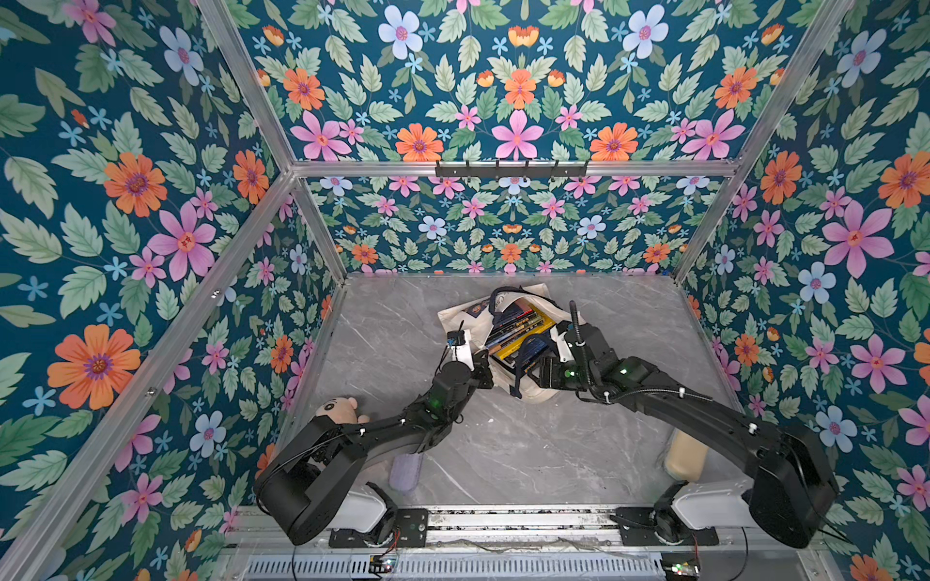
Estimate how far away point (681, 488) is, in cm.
66.5
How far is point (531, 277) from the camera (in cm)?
123.5
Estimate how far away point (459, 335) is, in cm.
73.5
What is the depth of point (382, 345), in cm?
105.6
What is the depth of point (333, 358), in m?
1.023
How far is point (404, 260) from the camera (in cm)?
121.6
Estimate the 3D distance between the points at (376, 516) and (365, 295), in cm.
72.3
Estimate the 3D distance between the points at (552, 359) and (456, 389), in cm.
21.0
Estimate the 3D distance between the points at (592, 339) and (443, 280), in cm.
70.0
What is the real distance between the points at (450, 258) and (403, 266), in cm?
16.9
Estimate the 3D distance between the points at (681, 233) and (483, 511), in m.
0.999
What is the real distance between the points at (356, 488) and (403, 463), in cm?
22.1
